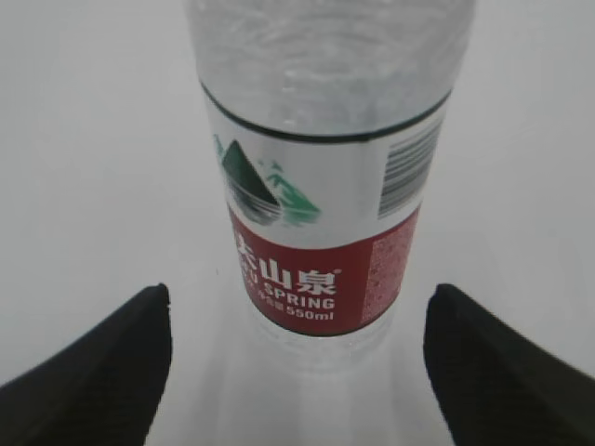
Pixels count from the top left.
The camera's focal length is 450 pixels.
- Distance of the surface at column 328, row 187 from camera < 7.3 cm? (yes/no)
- no
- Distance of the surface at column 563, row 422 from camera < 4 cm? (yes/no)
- no
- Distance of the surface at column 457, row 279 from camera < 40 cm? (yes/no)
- yes
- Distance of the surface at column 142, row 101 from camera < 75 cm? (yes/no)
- yes
